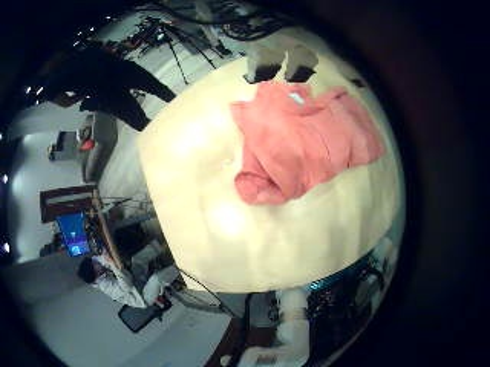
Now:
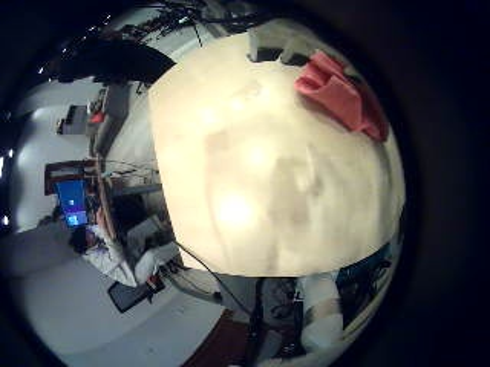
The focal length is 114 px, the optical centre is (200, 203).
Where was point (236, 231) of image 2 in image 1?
[222, 264]
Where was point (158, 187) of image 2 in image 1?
[153, 214]
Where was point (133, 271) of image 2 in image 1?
[142, 294]
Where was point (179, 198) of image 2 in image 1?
[179, 241]
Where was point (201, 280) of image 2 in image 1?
[205, 295]
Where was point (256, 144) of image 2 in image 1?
[229, 207]
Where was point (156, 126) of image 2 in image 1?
[151, 180]
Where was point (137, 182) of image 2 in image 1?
[133, 209]
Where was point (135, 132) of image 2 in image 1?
[126, 158]
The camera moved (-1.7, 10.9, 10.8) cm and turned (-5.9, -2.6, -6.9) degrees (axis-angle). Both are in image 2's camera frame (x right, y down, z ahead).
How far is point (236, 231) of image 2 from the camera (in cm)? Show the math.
In image 1: (222, 264)
Lens distortion: too large to triangulate
Depth by eye ≈ 25.9 cm
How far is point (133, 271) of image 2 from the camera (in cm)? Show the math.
In image 1: (142, 294)
Lens distortion: too large to triangulate
Depth by eye ≈ 97.3 cm
